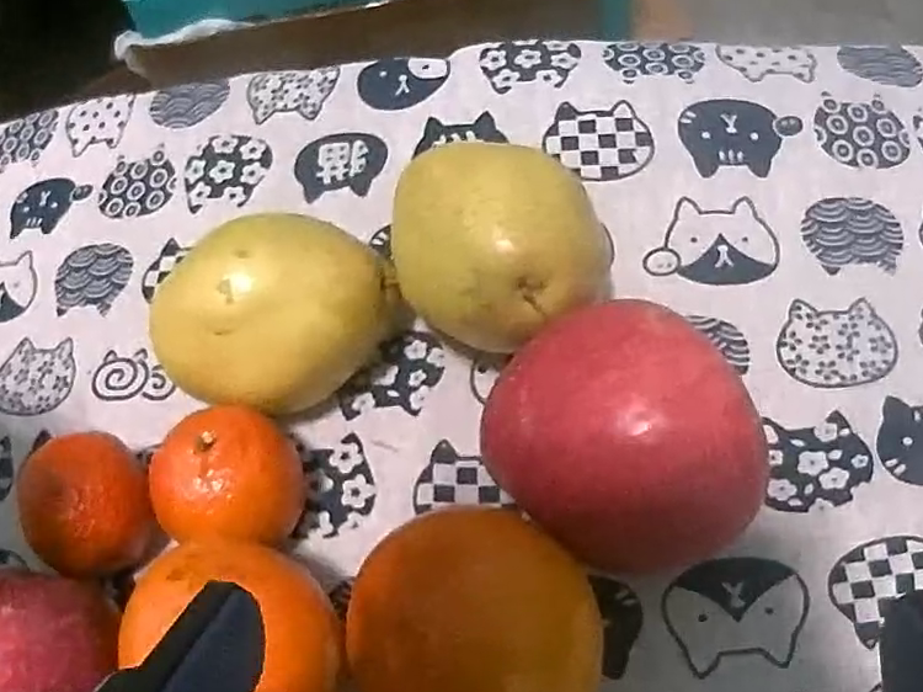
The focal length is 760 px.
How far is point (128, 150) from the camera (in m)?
0.291
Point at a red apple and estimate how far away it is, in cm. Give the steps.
Pixel: (624, 435)
Edge pixels: (531, 340), (732, 541)
Apparent span = √((732 − 531)² + (541 − 340)²) = 284 px
True span ≈ 7.0 cm
Depth = focal length × true span ÷ apparent span = 760 × 7.0 ÷ 284 = 18.7 cm
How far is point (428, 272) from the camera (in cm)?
21.1
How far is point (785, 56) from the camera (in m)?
0.292
